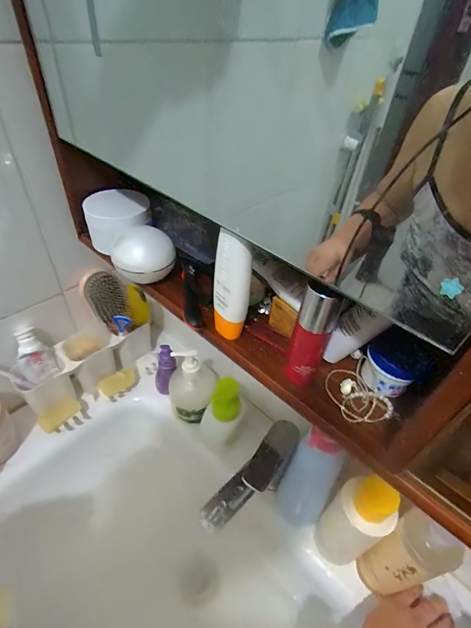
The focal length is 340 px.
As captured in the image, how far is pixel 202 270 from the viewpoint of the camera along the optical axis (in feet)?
1.36

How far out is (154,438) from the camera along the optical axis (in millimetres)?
634

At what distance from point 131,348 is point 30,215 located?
287mm

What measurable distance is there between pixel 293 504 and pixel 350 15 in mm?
956

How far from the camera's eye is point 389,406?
0.31 meters

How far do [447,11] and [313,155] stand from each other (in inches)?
40.45

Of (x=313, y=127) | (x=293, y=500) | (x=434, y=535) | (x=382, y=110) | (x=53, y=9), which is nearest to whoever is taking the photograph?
(x=53, y=9)

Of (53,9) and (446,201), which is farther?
(446,201)

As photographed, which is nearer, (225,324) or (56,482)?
(225,324)

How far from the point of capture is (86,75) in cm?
49.2

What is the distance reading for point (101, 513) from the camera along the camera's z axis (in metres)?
0.57

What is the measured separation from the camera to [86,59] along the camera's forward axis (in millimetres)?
441

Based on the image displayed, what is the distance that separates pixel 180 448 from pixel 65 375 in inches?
9.56

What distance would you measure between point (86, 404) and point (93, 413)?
0.075ft

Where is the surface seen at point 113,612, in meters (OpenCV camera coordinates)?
(-0.182, 0.446, 0.506)

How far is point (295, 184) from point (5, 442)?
3.259 feet

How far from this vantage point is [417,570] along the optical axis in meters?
0.37

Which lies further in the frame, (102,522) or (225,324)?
(102,522)

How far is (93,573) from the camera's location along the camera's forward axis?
529mm

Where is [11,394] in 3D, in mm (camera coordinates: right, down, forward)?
(-386, 139, 585)

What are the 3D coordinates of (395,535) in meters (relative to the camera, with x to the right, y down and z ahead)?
(0.188, 0.260, 0.398)

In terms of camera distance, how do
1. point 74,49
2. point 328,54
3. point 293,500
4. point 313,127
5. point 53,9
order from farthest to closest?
point 313,127 → point 328,54 → point 293,500 → point 74,49 → point 53,9

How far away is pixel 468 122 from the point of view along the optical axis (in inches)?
19.01
